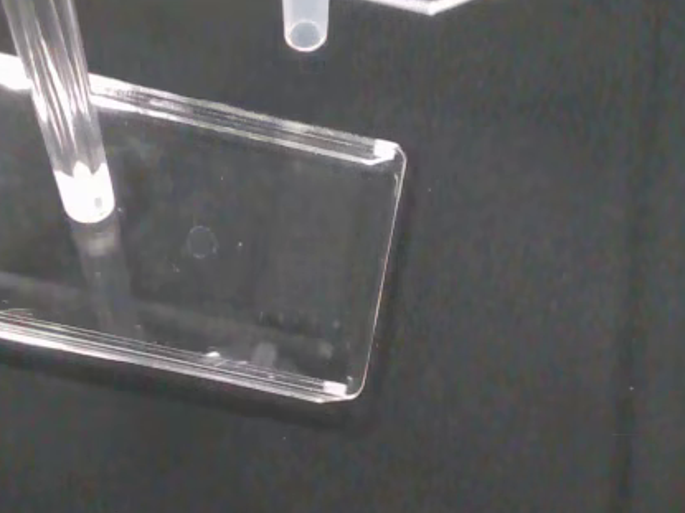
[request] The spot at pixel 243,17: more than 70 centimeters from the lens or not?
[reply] no
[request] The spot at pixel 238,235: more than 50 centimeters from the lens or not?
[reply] no
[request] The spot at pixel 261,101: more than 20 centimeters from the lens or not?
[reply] yes
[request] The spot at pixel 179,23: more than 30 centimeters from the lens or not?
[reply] yes
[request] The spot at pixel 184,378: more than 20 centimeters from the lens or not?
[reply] yes
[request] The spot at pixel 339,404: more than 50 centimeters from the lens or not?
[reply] no
